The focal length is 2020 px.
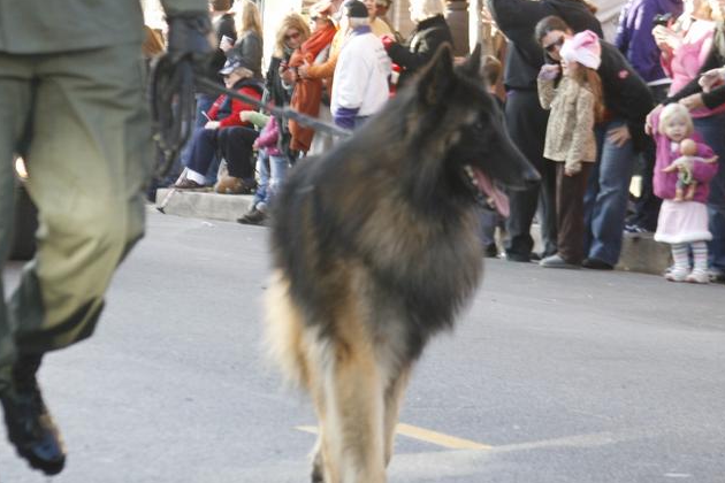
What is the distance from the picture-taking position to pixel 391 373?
17.3ft

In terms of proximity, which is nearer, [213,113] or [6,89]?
[6,89]

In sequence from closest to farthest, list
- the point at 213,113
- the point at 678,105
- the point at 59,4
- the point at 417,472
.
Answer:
the point at 59,4 < the point at 417,472 < the point at 678,105 < the point at 213,113

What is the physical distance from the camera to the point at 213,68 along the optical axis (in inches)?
214

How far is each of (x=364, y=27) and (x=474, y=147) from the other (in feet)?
32.1

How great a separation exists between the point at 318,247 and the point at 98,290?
0.59m

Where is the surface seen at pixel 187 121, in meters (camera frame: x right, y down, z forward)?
(-0.47, -0.32, 5.41)

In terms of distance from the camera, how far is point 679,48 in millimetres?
13347

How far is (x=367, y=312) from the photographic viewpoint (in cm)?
521

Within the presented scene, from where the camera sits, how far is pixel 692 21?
44.1 feet

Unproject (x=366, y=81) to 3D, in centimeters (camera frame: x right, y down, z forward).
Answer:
(3, -118, 1480)

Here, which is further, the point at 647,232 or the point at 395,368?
the point at 647,232

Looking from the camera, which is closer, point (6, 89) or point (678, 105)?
point (6, 89)

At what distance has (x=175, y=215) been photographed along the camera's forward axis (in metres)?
17.9

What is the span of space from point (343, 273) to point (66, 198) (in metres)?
0.75

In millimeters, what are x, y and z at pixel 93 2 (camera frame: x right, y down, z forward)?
(-663, -589, 4971)

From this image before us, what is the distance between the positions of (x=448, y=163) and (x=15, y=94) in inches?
44.3

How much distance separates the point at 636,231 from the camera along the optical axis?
14227mm

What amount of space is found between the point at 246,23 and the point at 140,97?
13394mm

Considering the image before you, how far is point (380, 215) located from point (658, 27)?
8.77m

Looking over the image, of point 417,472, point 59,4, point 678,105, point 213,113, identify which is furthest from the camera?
point 213,113

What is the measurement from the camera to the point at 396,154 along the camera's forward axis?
5.26 metres

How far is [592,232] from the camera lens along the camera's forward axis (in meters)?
13.9
